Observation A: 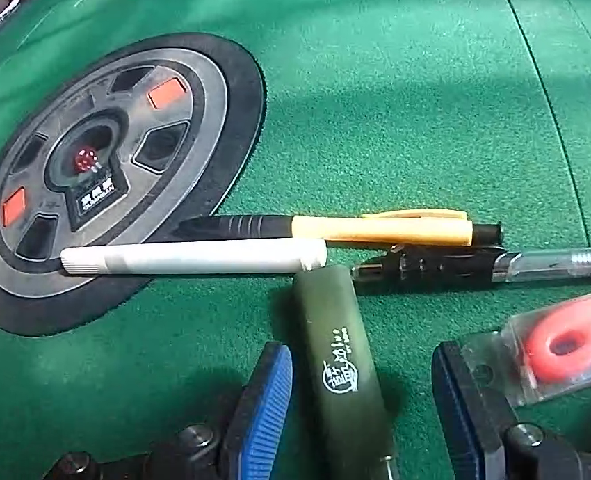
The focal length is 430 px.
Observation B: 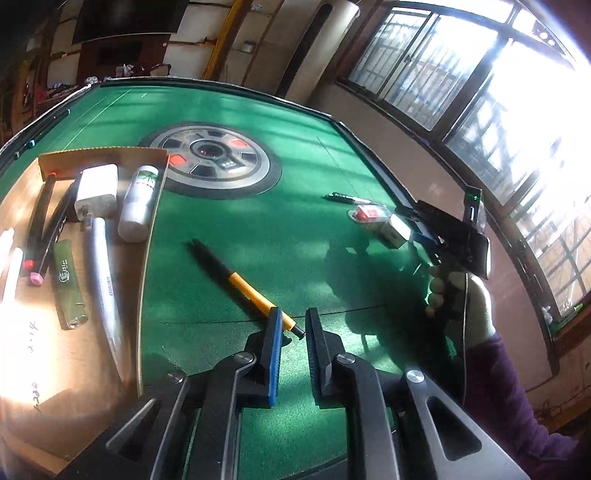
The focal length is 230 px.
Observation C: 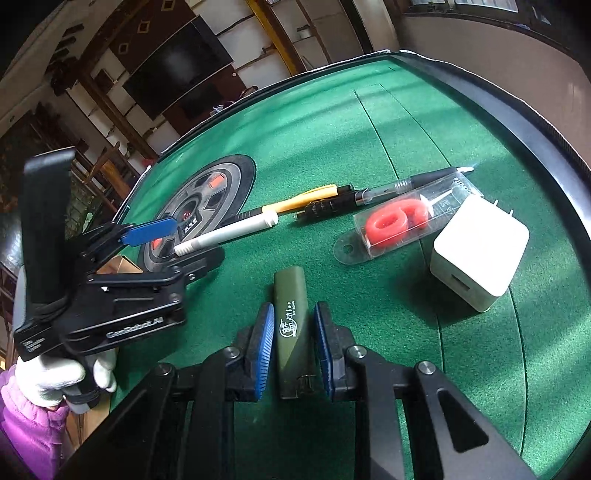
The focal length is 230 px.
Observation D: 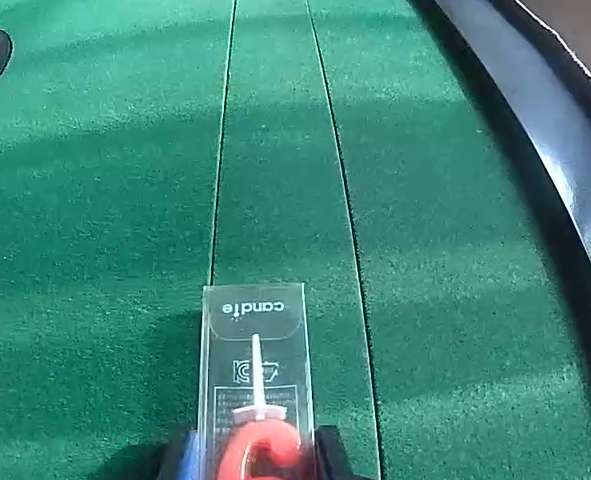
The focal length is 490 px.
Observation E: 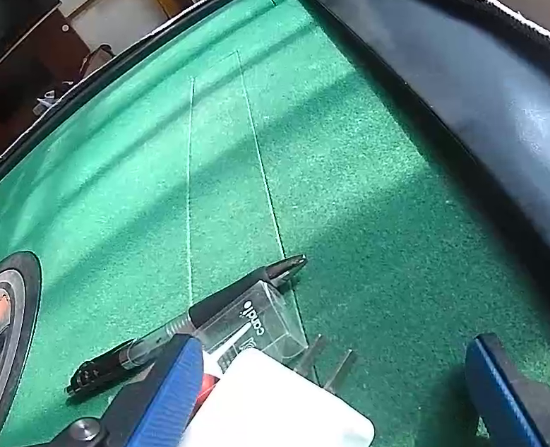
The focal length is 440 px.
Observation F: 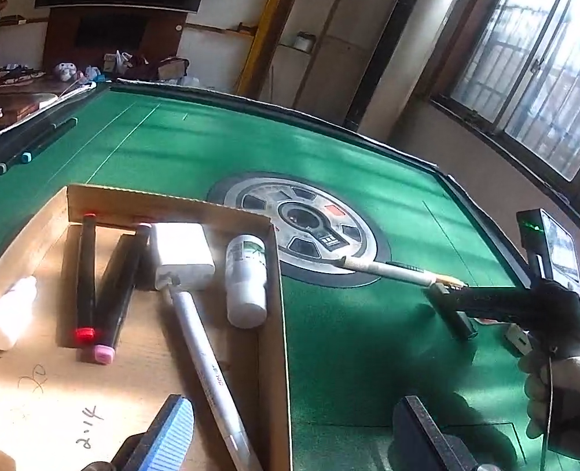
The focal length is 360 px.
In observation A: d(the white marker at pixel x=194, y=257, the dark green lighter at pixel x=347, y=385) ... 3 inches
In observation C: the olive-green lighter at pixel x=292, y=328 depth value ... 5 inches
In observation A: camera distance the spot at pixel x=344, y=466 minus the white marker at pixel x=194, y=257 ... -2 inches
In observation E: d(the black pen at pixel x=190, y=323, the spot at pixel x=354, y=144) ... 4 inches
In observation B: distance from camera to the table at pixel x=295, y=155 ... 16 inches
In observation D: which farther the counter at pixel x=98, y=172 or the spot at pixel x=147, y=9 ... the spot at pixel x=147, y=9
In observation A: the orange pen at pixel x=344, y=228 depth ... 6 inches
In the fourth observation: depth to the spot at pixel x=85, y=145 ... 8 inches
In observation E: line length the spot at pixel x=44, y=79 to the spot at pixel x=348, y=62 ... 99 inches
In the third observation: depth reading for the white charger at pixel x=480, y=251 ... 3 inches
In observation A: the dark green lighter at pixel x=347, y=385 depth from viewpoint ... 5 inches
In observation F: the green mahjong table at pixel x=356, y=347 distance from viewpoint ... 11 inches
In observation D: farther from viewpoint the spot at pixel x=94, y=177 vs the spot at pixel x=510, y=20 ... the spot at pixel x=510, y=20
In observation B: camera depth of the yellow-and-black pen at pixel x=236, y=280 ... 7 inches
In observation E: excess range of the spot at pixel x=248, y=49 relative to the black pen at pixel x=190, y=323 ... 7 inches
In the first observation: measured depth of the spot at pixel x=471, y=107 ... 7 inches
